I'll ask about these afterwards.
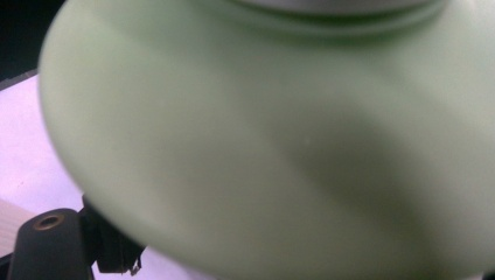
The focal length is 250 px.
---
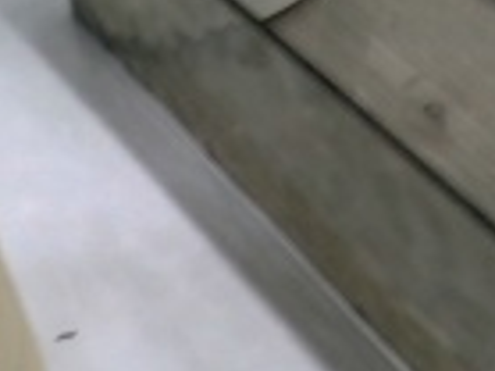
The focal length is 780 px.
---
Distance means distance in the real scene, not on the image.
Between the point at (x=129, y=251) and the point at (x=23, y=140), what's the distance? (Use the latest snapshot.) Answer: 6.1 cm
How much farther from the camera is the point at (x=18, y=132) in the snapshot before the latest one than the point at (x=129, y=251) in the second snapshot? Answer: 4.9 cm
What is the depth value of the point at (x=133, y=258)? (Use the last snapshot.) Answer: 24.5 cm
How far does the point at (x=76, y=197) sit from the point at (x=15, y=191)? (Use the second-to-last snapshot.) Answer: 6.3 cm
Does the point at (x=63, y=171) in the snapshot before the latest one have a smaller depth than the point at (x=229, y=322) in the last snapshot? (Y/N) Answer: N
